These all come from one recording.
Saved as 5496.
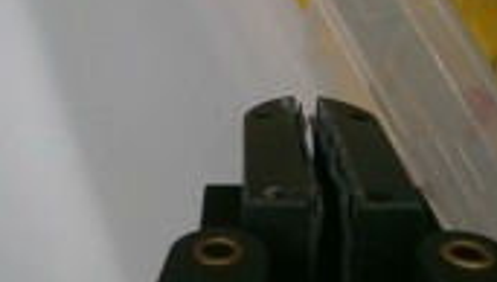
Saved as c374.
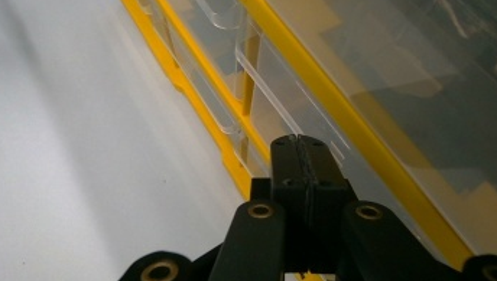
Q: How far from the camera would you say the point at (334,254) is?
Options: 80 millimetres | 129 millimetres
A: 80 millimetres
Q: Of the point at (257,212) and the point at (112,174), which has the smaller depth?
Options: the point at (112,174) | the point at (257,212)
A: the point at (257,212)
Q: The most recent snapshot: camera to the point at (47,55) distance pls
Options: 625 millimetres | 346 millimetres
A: 346 millimetres
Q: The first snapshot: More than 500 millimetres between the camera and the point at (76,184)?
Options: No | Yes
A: No
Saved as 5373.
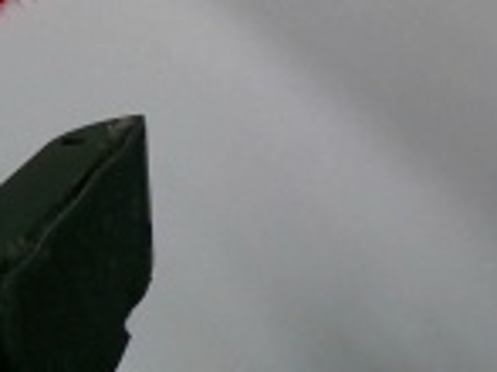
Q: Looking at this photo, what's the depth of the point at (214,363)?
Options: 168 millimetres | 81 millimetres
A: 168 millimetres
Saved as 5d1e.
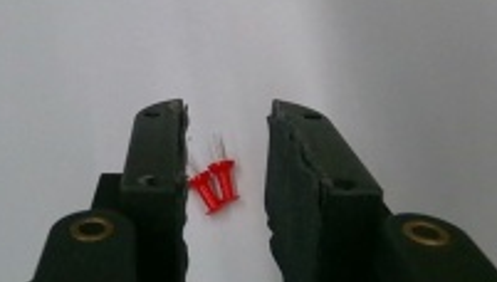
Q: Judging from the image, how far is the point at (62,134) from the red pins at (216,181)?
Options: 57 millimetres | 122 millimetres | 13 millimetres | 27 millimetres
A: 57 millimetres
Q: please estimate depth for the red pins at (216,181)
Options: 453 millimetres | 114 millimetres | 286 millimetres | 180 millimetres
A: 180 millimetres
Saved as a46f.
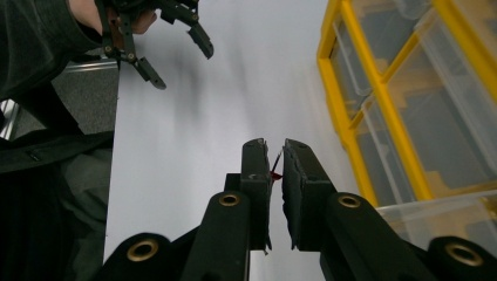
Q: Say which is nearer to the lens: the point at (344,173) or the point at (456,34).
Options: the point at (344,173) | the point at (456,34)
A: the point at (456,34)
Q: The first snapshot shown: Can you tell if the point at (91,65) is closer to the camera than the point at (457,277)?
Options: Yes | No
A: No
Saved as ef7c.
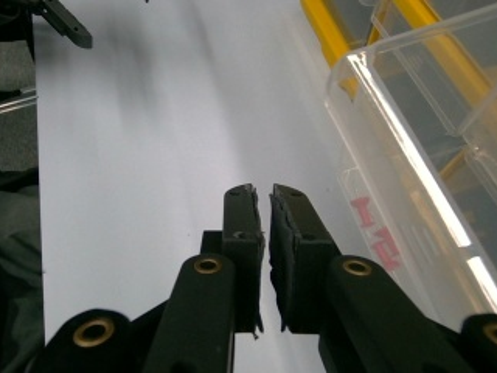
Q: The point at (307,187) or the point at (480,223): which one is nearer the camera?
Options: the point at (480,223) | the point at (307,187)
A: the point at (480,223)
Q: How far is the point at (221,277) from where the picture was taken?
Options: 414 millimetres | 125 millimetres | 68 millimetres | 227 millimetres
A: 68 millimetres
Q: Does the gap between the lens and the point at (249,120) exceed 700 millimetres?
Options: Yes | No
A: No
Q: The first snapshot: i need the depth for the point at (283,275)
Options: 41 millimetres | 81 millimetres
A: 81 millimetres
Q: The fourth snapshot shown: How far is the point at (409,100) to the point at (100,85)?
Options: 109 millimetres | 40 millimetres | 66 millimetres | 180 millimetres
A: 109 millimetres
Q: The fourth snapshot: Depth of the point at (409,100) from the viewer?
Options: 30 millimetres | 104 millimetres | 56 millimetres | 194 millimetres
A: 194 millimetres
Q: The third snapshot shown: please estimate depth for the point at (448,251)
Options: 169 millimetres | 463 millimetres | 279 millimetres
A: 169 millimetres
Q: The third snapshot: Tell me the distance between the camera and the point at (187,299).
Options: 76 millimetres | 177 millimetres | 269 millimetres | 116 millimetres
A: 177 millimetres
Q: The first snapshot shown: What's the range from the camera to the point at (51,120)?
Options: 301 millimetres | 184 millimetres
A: 301 millimetres
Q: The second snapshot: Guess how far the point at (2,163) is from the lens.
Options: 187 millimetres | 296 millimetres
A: 296 millimetres
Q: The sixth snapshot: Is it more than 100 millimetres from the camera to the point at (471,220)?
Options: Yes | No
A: Yes
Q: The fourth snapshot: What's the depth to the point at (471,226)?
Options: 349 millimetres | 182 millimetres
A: 182 millimetres
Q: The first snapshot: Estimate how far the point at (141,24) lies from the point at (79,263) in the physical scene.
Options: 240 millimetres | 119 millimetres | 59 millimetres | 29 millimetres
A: 119 millimetres
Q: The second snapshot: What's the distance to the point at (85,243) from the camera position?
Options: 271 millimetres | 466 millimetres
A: 271 millimetres
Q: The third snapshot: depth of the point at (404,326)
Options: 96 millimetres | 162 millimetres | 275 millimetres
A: 162 millimetres
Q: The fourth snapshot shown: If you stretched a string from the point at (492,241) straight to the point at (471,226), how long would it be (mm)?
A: 7 millimetres
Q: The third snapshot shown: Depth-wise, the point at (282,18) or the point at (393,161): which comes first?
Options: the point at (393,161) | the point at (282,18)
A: the point at (393,161)
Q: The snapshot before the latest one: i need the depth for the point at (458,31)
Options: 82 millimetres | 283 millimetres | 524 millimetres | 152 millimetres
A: 152 millimetres
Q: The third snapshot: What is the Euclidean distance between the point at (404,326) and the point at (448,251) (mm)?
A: 20 millimetres
